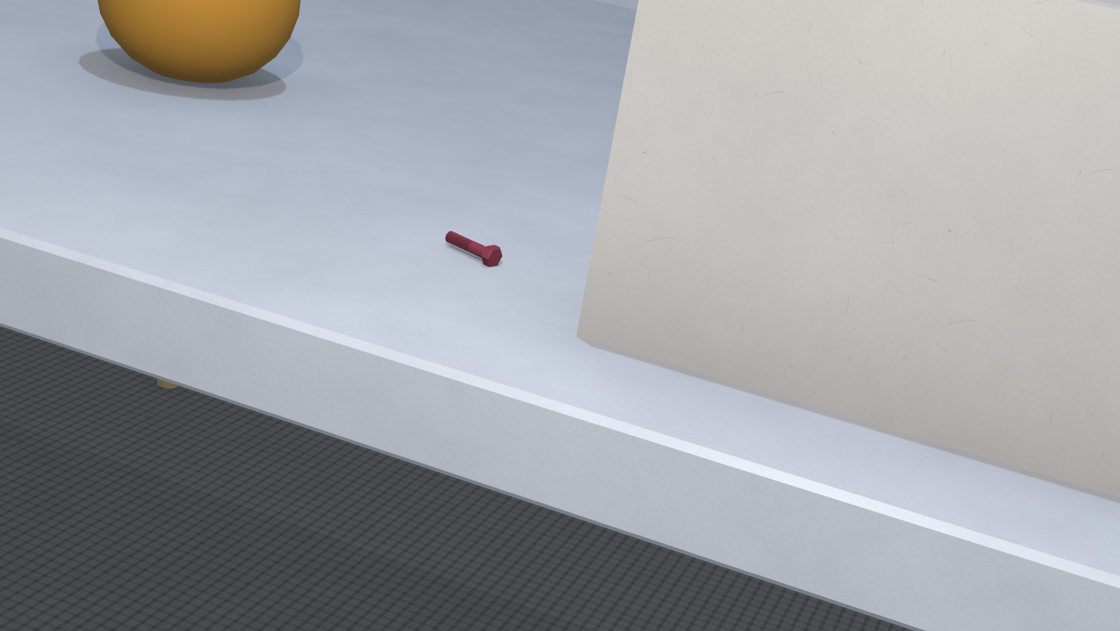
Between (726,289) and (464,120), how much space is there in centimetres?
27.4

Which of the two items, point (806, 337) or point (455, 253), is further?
point (455, 253)

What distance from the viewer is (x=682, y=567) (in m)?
1.794

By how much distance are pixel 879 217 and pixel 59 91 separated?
346 millimetres

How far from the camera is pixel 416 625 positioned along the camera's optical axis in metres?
1.583

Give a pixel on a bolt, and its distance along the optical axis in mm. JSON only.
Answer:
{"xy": [476, 248], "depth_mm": 507}

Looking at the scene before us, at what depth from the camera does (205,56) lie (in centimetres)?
63.9

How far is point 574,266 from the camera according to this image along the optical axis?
52.1 cm

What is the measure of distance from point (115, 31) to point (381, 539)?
3.766ft

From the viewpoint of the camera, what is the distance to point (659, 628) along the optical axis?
1658 millimetres

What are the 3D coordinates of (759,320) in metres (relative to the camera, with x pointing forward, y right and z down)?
(0.438, 0.055, 0.001)

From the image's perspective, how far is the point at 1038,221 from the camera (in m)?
0.404

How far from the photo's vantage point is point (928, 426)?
0.428 m

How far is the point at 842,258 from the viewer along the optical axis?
42.5 cm

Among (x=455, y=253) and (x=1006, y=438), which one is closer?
(x=1006, y=438)

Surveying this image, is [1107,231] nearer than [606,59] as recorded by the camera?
Yes

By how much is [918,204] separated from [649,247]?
7.5 cm

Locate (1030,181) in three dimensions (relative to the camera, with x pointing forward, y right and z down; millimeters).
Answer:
(403, 118, -34)
